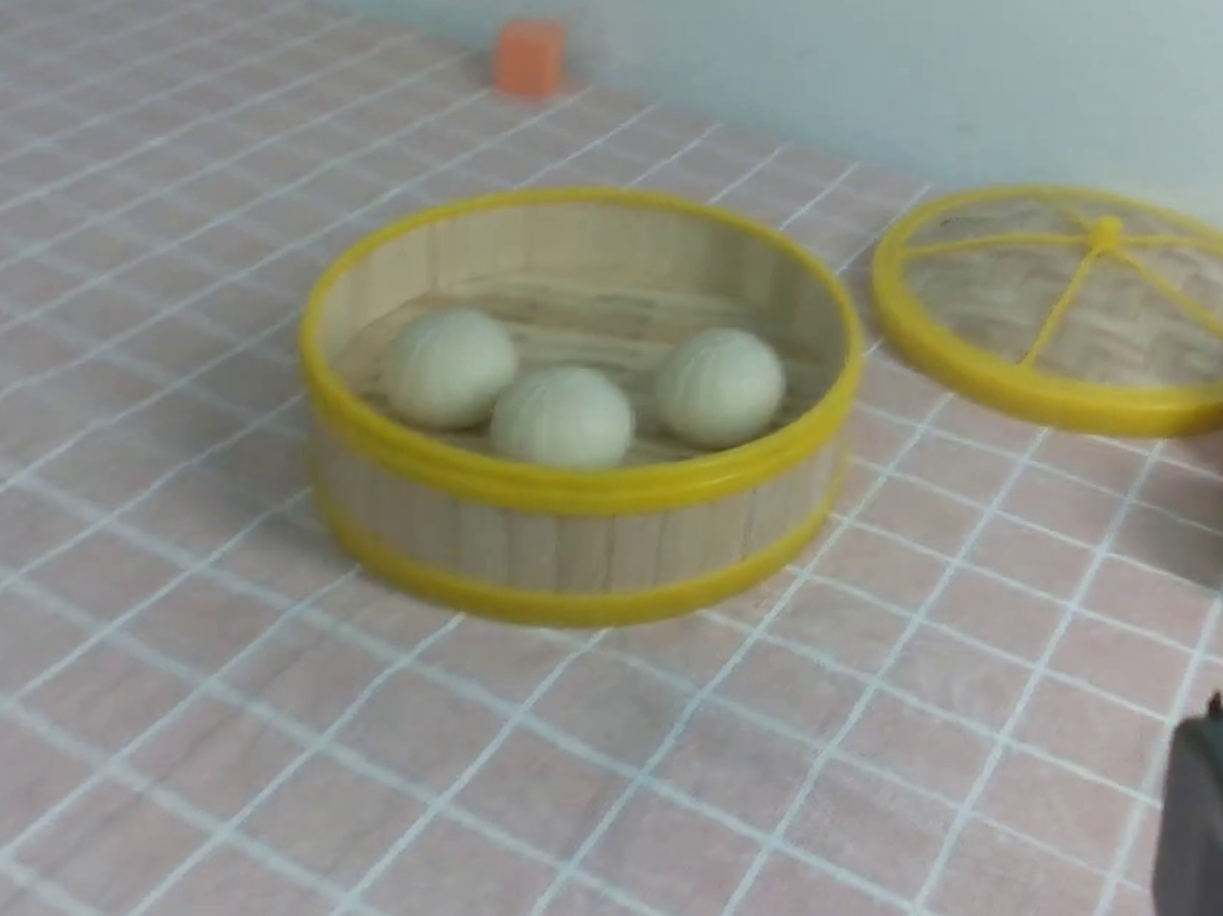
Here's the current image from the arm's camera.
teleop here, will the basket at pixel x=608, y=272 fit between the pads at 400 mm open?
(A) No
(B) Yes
B

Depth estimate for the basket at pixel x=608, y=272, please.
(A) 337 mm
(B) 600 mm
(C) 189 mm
B

